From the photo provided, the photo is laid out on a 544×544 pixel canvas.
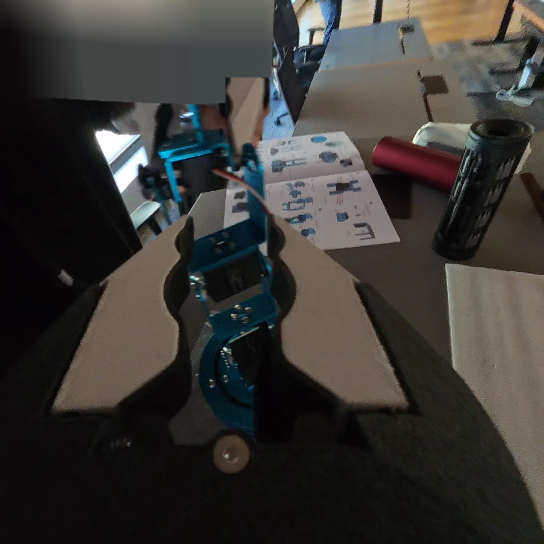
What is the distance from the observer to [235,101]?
0.19 m

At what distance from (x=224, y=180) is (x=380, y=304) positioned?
5.06 inches

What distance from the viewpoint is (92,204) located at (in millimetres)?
332

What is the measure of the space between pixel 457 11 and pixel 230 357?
6.70m

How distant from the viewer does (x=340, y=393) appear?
2.69 inches

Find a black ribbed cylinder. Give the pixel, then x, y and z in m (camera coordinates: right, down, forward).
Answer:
(480, 190), at (0.243, -0.099, 0.407)

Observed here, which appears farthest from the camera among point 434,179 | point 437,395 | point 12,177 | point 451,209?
point 434,179

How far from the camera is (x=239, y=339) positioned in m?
0.27

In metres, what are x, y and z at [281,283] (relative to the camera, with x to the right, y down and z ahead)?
(0.002, 0.003, 0.106)

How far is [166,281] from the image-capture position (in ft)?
0.30

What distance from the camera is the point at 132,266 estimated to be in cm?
9.6

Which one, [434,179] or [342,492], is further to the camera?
[434,179]

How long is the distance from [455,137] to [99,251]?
625 mm

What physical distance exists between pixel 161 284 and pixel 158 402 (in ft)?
0.11

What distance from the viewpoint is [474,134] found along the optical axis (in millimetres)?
374

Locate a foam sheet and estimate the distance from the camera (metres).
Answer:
(533, 363), 0.378 metres

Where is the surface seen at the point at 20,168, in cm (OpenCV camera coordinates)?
(-21.8, -9.0, 24.6)

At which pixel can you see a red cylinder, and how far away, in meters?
(414, 162), 0.586 meters

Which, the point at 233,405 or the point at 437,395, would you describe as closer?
the point at 437,395

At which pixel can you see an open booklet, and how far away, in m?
(327, 190), 0.622 m

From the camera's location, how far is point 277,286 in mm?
109
